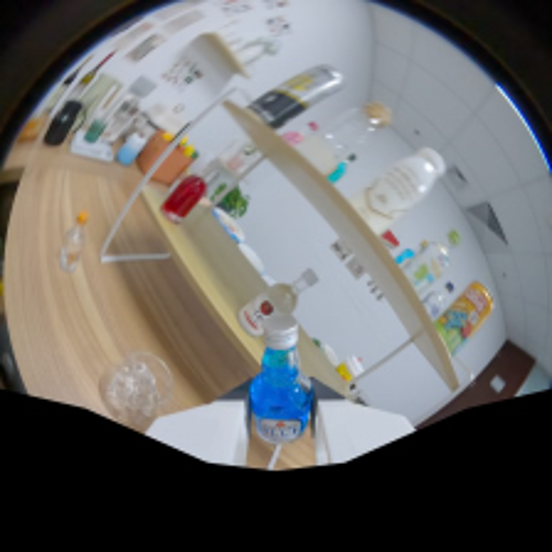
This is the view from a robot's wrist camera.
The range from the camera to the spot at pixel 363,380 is 2.01 meters.
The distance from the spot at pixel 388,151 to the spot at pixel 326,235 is 1.16 meters.
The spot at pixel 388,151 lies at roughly 1.71 meters from the camera.
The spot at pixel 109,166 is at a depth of 0.44 meters.
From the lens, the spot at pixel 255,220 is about 2.13 meters away.
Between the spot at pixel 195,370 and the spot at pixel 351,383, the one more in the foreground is the spot at pixel 195,370.
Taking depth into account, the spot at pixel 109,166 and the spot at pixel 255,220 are 1.73 meters apart.
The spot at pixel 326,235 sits 1.97 meters from the camera.
